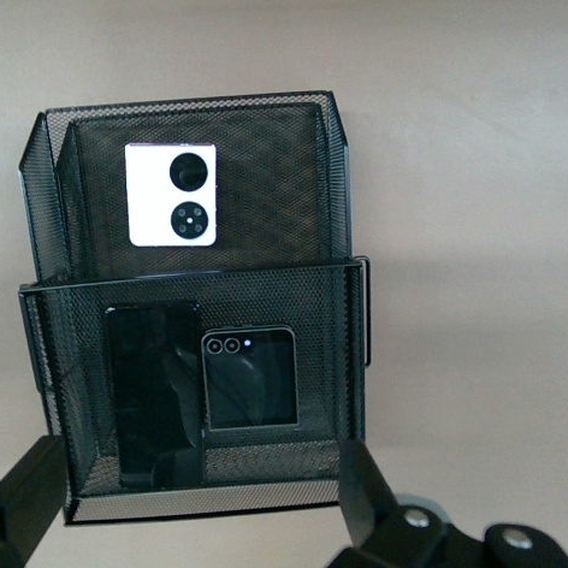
Operator: Where's the phone seen at column 155, row 366 relative to the claw, left or right?
Robot: Left
Operator: How much more forward travel do the fingers need to be level with the phone seen at column 155, row 366? Use inches.
Robot: 7.8 inches
